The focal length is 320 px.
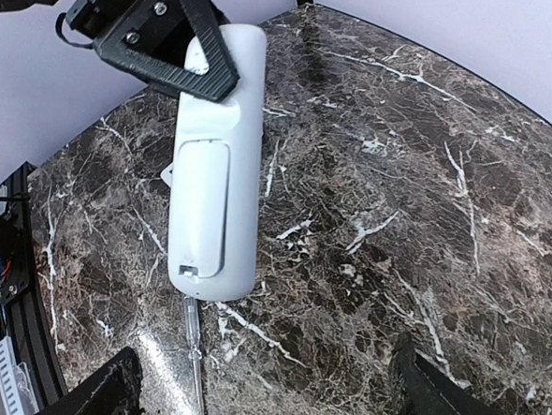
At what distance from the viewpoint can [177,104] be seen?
1.600 feet

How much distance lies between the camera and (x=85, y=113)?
54.5cm

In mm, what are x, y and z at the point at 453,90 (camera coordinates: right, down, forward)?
(261, -169, 400)

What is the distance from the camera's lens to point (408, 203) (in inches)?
12.68

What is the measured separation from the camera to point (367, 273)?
0.956 ft

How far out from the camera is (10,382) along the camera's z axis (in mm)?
270

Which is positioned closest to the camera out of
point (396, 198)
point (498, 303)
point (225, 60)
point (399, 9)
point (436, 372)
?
point (436, 372)

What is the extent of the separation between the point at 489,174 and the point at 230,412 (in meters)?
0.372

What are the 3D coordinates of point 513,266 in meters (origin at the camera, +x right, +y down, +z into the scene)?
(0.241, 0.060, 0.261)

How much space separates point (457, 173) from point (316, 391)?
0.902 feet

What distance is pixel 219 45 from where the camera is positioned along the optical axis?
13.6 cm

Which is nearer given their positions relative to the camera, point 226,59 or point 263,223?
point 226,59

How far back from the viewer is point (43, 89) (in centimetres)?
45.7

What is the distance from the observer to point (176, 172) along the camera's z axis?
14.9cm

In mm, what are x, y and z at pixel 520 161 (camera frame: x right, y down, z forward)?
(308, -56, 319)

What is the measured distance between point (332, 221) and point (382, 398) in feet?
0.589

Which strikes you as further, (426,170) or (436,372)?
(426,170)

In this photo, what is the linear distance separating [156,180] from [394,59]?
407 mm

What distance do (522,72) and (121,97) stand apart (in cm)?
72.3

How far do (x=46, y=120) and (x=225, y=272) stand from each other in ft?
1.925

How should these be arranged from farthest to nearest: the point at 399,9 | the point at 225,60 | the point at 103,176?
1. the point at 399,9
2. the point at 103,176
3. the point at 225,60

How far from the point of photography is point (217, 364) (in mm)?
269

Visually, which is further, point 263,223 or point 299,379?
point 263,223
